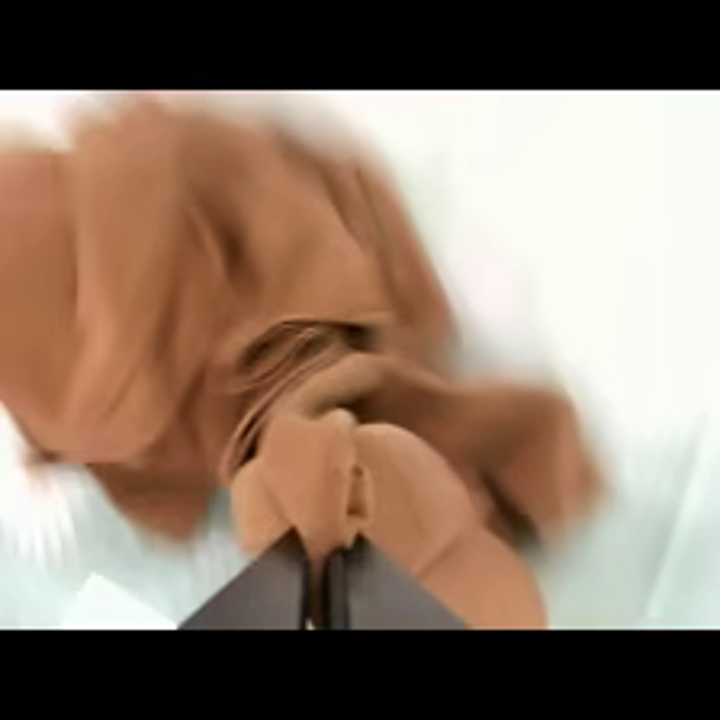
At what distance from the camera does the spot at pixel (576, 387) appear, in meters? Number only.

0.299

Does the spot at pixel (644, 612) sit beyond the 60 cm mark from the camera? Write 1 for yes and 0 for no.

0

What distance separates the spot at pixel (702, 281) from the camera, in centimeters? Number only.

27.3

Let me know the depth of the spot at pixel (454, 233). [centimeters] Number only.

32.1

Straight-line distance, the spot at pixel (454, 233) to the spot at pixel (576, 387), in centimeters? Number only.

8.4

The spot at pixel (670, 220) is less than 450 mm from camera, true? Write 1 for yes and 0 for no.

1

